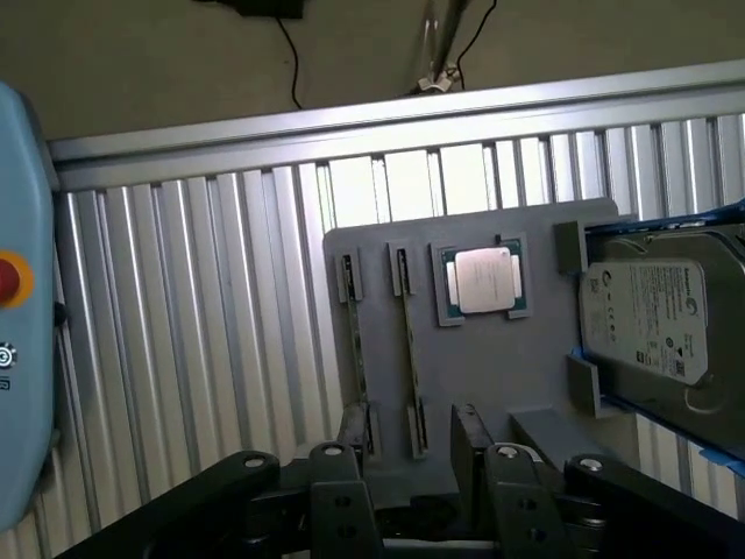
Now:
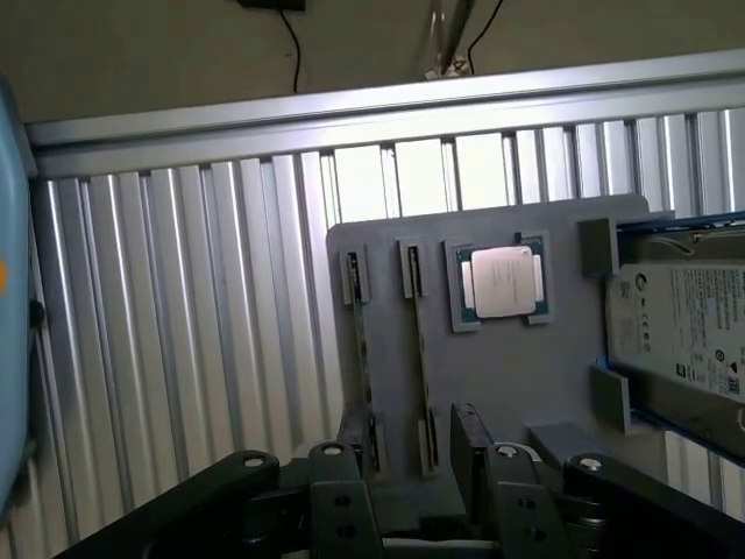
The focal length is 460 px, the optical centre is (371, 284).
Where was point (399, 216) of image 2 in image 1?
[389, 220]
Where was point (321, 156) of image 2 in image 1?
[317, 167]
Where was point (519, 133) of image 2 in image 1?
[498, 143]
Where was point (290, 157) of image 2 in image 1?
[289, 168]
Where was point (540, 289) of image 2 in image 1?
[518, 286]
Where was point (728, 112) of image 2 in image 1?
[689, 122]
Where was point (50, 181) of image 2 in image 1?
[70, 193]
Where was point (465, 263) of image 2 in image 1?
[449, 264]
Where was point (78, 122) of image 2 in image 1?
[95, 139]
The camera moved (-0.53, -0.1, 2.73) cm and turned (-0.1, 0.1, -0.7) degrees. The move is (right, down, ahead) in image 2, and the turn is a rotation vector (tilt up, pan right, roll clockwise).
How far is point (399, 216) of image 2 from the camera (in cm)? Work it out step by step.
Same point in image 1: (389, 220)
Lens distortion: small
Corrected for the turn = (389, 220) rotated by (0.1, -0.1, 0.7) degrees = (389, 219)
Shift in x = 389 - 399 = -10 px
Pixels from centre = 389 - 371 = 18 px
Depth = (focal length * move right - pixels from centre * move ahead) / shift = (460 * (-0.53) - 18 * 2.73) / (-10) = (-243.8 - 49.14) / (-10) = -292.94 / (-10) = 29.3 cm
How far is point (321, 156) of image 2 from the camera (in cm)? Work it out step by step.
Same point in image 1: (317, 167)
Lens distortion: small
Corrected for the turn = (317, 167) rotated by (0.1, -0.1, 0.7) degrees = (318, 165)
Shift in y = 165 - 156 = 9 px, too small to triangulate
Estimated depth: about 30.2 cm
